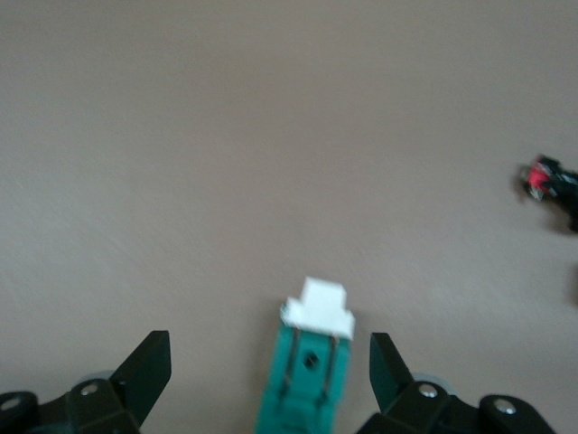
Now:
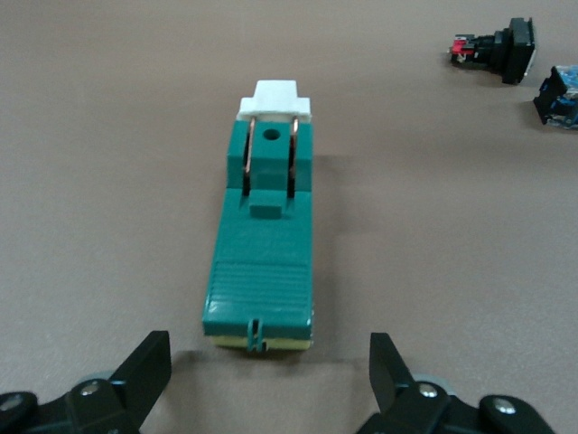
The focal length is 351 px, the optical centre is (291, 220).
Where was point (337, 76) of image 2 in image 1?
[395, 189]
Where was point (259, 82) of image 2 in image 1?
[310, 282]
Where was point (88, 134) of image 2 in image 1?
[143, 240]
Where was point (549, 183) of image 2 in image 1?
[562, 383]
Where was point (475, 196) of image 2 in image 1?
[485, 387]
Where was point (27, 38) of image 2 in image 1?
[79, 70]
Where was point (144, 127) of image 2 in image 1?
[195, 240]
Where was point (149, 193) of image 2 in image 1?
[197, 331]
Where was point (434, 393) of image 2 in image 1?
on the gripper
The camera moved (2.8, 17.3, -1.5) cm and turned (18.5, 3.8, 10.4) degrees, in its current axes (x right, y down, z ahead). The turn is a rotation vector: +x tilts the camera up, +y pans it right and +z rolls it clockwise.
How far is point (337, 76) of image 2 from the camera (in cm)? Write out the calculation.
In image 1: (395, 189)
Lens distortion: small
Without the rotation = (395, 189) rotated by (-18.5, -3.8, -10.4) degrees = (375, 286)
Disparity in y = 286 - 76 = 210 px
Pixels from centre = 286 - 220 = 66 px
Depth = (focal length * move down - pixels from centre * move ahead) / disparity = (351 * 17.3 - 66 * (-1.5)) / 210 = (6072.3 - (-99)) / 210 = 6171.3 / 210 = 29.4 cm
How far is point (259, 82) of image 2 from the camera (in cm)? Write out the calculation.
In image 1: (310, 282)
Lens distortion: small
Without the rotation = (310, 282) rotated by (-18.5, -3.8, -10.4) degrees = (311, 407)
Disparity in y = 407 - 82 = 325 px
Pixels from centre = 407 - 220 = 187 px
Depth = (focal length * move down - pixels from centre * move ahead) / disparity = (351 * 17.3 - 187 * (-1.5)) / 325 = (6072.3 - (-280.5)) / 325 = 6352.8 / 325 = 19.5 cm
